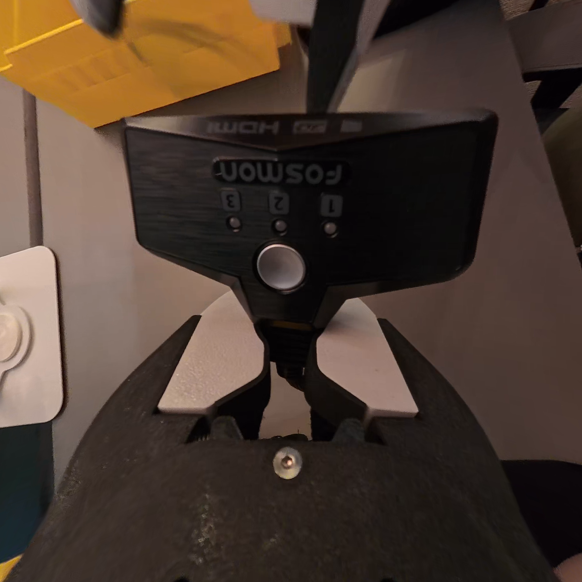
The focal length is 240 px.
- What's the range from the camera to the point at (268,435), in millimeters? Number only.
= 248
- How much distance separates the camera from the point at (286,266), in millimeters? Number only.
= 71
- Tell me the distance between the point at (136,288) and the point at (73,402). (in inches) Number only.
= 6.4
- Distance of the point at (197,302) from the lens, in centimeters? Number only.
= 27.8
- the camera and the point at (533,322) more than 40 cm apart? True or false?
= False.
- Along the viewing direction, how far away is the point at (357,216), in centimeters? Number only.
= 6.0
